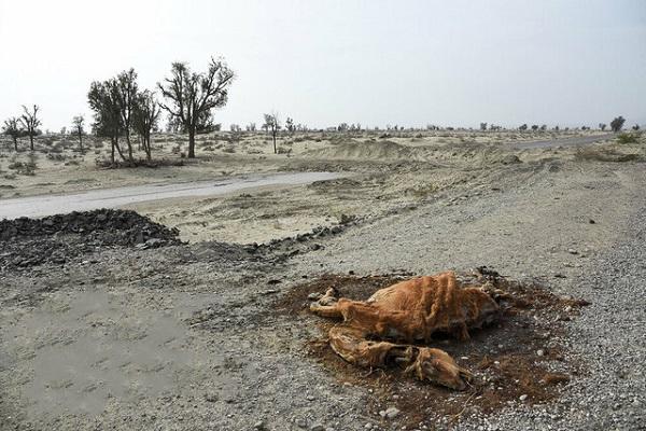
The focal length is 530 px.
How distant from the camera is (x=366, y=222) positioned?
39.7 ft

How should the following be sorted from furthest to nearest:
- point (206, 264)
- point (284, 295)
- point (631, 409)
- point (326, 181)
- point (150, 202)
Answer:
point (326, 181)
point (150, 202)
point (206, 264)
point (284, 295)
point (631, 409)

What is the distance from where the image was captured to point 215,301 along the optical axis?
6.71 metres

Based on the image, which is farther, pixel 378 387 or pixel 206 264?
pixel 206 264

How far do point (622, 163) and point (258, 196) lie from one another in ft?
47.1

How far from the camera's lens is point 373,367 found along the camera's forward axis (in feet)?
15.9

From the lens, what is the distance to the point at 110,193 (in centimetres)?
2172

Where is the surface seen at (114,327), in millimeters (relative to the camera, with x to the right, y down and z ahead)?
(-2390, 1279, 6117)

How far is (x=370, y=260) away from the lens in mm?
8484

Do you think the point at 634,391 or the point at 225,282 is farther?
the point at 225,282

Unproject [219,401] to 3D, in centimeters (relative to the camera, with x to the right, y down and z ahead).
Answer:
(-89, 158, 454)

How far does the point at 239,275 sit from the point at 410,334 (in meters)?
3.23

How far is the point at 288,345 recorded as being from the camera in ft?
18.0

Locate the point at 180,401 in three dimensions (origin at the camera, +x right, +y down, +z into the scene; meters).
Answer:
(-1.23, 1.60, 4.58)

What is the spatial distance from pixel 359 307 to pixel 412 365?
0.96 m

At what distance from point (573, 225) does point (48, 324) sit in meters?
9.07

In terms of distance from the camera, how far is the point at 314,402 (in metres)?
4.45

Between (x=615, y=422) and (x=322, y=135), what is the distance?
75385 millimetres

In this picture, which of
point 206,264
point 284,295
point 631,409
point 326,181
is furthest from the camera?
point 326,181

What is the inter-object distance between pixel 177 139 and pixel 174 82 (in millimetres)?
31037

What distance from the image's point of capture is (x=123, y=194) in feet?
70.0

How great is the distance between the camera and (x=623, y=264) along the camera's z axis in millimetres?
7719

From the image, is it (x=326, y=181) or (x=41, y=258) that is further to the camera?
(x=326, y=181)
